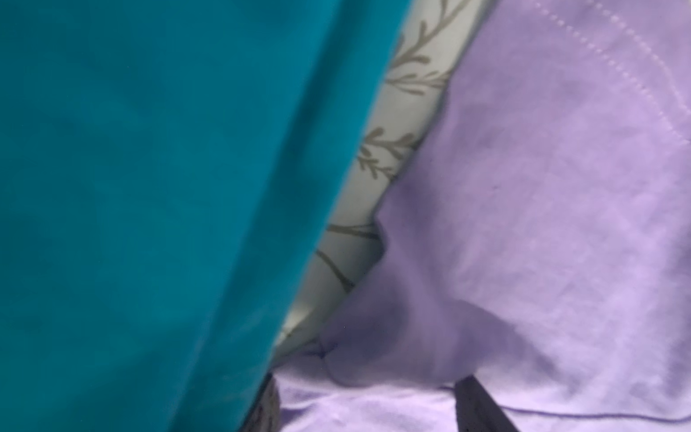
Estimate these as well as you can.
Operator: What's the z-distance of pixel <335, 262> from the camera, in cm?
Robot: 9.1cm
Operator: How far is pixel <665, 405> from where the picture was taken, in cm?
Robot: 10.0cm
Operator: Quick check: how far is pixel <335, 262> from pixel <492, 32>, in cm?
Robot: 7.3cm
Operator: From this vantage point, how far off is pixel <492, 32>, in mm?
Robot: 77mm
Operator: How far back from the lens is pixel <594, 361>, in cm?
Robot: 9.6cm
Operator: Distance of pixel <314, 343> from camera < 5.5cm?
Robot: no
